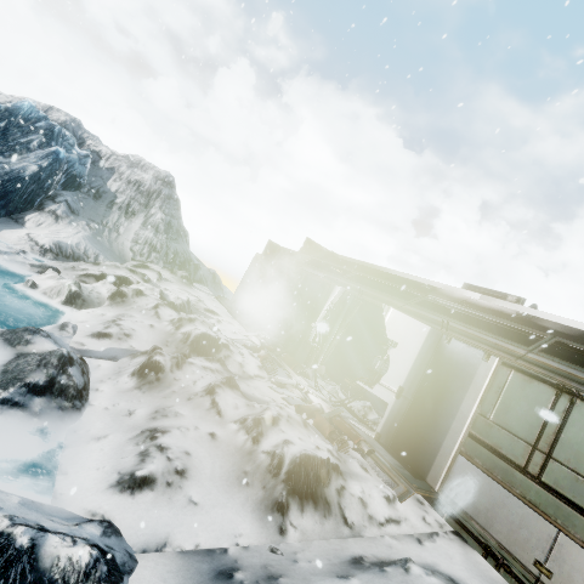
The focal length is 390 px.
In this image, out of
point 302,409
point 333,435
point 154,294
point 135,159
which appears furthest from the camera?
point 135,159

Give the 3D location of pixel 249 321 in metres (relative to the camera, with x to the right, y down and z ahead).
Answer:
(-1.65, 1.14, 16.06)

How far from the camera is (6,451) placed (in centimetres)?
521

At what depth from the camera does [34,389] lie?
6.11 metres

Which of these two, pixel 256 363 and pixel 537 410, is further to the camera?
pixel 256 363

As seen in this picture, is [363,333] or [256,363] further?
[363,333]

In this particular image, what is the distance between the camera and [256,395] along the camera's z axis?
28.8 ft

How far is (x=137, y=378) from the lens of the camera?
758cm

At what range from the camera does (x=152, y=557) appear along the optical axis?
171 inches

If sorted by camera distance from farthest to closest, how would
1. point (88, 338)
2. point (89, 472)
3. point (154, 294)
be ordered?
point (154, 294) → point (88, 338) → point (89, 472)

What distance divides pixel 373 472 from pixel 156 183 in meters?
19.5

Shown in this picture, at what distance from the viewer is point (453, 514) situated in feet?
21.8

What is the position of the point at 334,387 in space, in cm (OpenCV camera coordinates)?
(121, 260, 1082)

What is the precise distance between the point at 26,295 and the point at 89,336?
2.93 metres

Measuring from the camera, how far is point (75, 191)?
1913 centimetres

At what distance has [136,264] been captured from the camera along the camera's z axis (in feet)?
56.0

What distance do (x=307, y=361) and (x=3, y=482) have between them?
24.6 ft

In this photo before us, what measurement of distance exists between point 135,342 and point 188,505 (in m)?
5.12

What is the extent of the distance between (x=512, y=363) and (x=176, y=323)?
7.81 meters

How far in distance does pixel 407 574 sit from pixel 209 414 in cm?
364

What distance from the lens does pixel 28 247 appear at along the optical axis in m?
14.3

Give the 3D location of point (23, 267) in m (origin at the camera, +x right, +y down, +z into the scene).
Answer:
(-7.91, -0.77, 12.14)

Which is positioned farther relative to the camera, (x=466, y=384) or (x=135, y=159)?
(x=135, y=159)
